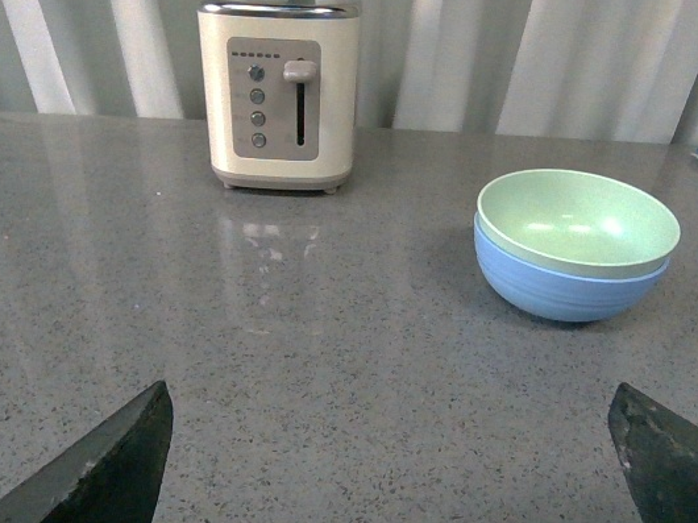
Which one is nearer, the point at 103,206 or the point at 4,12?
the point at 103,206

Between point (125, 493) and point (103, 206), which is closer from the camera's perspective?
point (125, 493)

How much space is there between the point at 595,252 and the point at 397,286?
0.162 m

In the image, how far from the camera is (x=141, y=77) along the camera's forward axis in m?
0.775

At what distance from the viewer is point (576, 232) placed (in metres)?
0.437

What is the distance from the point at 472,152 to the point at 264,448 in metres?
0.558

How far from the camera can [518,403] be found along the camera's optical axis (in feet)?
1.011

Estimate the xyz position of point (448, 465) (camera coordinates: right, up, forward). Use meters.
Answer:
(0.051, -0.106, 0.267)

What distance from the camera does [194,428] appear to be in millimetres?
280

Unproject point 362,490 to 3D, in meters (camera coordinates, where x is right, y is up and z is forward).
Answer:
(0.007, -0.112, 0.251)

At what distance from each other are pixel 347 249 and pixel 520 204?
0.150 meters

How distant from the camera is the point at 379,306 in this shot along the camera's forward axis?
0.390 metres

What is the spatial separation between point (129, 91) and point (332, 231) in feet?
1.636

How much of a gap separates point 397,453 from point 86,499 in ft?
0.733

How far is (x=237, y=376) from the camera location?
0.318m

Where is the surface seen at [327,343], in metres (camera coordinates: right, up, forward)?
(-0.015, -0.055, 0.348)

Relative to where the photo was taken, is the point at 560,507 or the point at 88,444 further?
the point at 560,507

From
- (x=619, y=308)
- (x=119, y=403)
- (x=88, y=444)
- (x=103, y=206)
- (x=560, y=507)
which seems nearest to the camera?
(x=88, y=444)

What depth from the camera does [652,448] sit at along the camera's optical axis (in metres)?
0.088

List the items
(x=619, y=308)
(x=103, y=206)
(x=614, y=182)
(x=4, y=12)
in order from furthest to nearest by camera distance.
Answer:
(x=4, y=12)
(x=103, y=206)
(x=614, y=182)
(x=619, y=308)

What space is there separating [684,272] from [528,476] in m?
0.296

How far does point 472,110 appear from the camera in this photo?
807mm

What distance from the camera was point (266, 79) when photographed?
0.491 m
